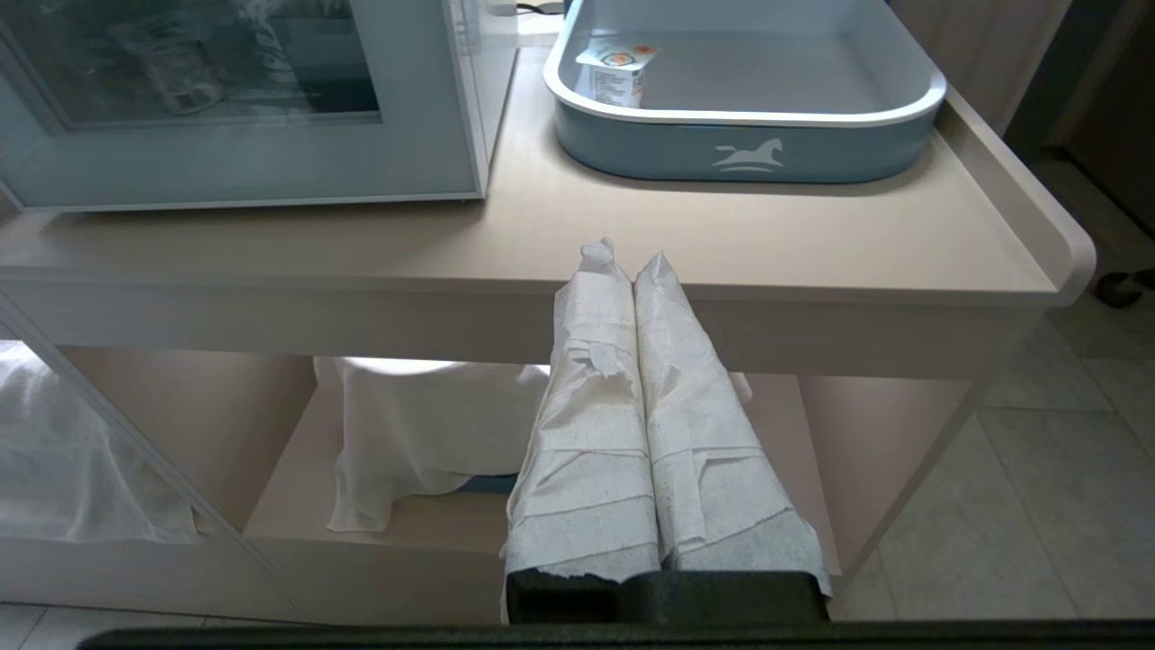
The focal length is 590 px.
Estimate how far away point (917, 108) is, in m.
0.451
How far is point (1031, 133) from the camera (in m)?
2.038
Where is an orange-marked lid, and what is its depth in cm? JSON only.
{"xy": [617, 71], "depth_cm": 50.6}
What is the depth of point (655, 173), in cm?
48.8
